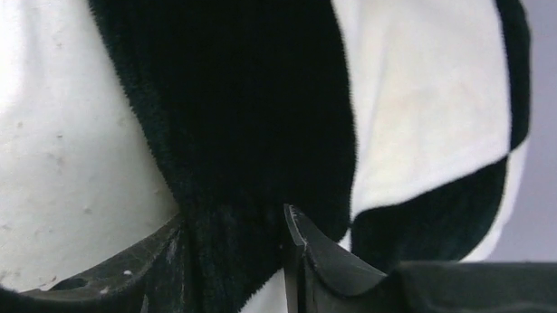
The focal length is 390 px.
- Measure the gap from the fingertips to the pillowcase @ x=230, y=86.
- About 5 cm.
